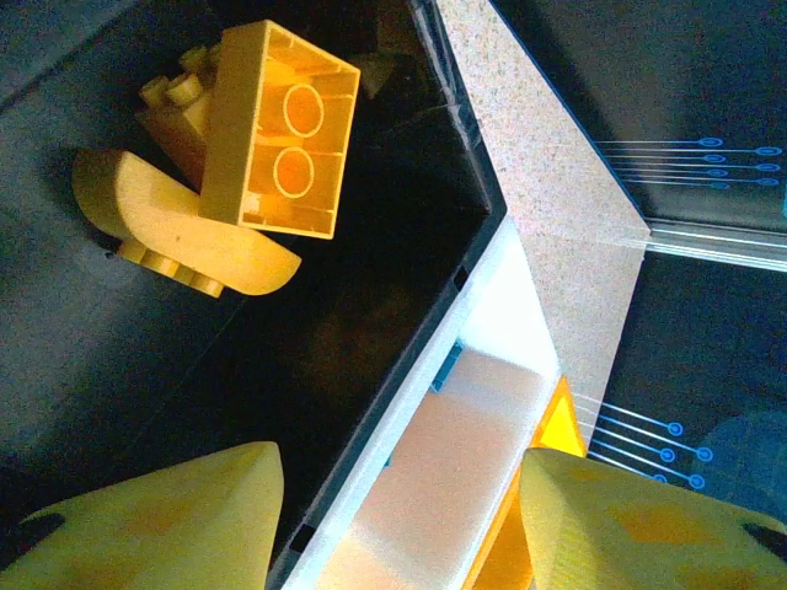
- How far forward must the end effector still travel before its fingertips draw even with the white bin seen at (480, 455)? Use centimeters. Just the number.
= 11.0
- hand lined up w/ the white bin seen at (480, 455) to within 5 centimetres? Write 1 for yes and 0 for no.
= 0
- How far do I shift left or right to line up with the black bin seen at (148, 369)? Use centimeters. Just the number. Count right as positive.
= -8.6
- Distance from the jaw tips to the black bin seen at (148, 369) along the approach axis? Use centimeters. Just the number.
= 6.3
